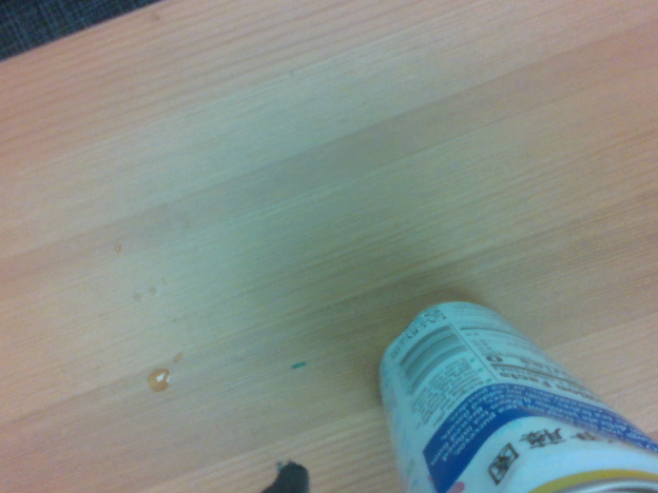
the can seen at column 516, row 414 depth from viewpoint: 0.127 m.
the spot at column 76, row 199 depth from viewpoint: 0.210 m.
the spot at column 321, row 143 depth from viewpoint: 0.211 m.
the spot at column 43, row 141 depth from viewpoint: 0.209 m.
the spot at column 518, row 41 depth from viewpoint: 0.210 m.
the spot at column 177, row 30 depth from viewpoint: 0.207 m.
